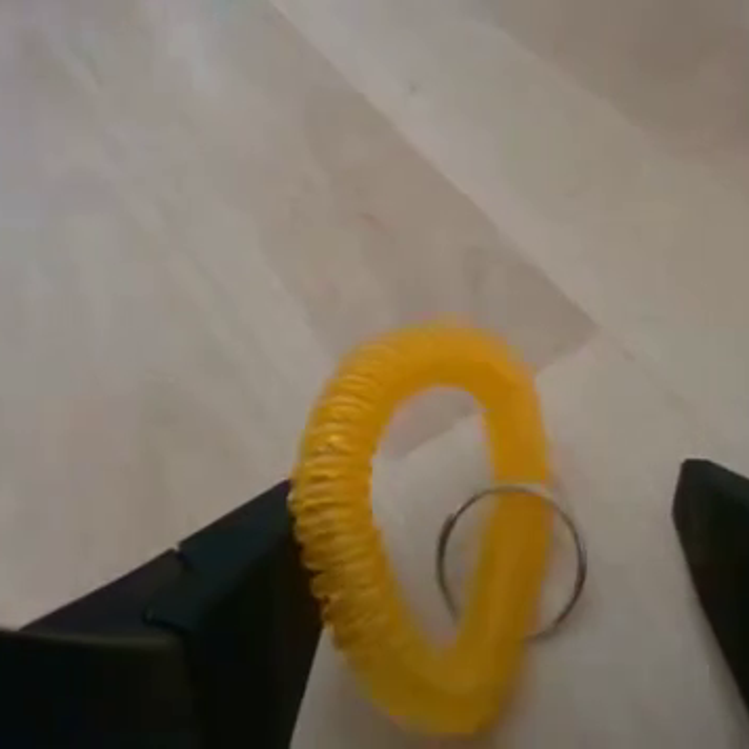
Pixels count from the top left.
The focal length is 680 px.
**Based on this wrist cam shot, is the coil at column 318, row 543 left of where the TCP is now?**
Yep

